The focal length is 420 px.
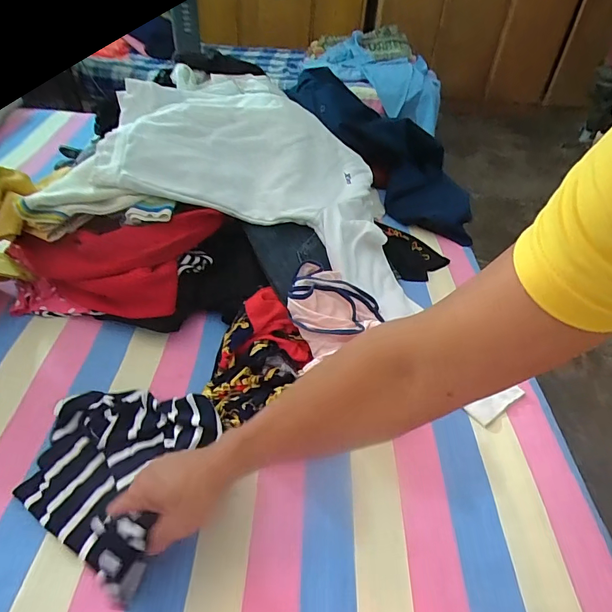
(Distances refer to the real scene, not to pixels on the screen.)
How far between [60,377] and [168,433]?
0.22 meters

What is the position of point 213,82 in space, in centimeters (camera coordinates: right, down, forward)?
(-18.3, -44.2, 83.2)

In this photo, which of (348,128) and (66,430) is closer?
(66,430)

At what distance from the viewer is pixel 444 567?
43.1 cm

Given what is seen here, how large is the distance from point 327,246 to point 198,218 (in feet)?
0.68

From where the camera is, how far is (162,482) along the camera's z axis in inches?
14.64

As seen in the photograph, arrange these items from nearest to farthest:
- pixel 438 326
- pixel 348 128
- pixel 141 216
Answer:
1. pixel 438 326
2. pixel 141 216
3. pixel 348 128

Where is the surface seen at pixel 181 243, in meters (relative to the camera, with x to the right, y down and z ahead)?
(-0.191, -0.096, 0.646)

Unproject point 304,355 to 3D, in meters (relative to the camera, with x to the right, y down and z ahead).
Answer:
(-0.002, 0.072, 0.606)

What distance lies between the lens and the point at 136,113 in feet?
2.38

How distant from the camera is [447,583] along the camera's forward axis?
0.42m

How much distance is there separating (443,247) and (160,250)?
22.06 inches

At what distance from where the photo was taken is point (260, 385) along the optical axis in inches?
21.17

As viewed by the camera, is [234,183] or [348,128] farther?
[348,128]

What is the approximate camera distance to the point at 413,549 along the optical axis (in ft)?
1.46

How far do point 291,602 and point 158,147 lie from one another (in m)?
0.65

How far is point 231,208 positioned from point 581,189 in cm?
55.4

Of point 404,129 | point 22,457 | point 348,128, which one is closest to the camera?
point 22,457

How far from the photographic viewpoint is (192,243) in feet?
2.15

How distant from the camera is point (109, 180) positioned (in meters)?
0.64

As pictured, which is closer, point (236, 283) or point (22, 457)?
point (22, 457)

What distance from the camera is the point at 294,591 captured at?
0.42 meters

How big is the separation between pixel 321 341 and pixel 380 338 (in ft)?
0.92
